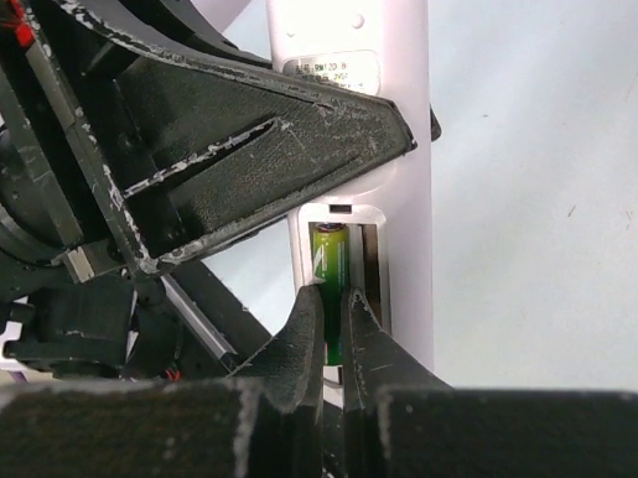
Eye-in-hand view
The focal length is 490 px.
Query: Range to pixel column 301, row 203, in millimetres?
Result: 131 mm
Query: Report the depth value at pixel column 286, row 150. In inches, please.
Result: 5.2 in
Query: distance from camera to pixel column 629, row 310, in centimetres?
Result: 32.8 cm
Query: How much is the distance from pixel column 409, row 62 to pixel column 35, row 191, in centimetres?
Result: 13.6 cm
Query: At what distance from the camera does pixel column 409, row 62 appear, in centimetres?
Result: 12.8 cm
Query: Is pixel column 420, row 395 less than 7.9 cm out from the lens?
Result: yes
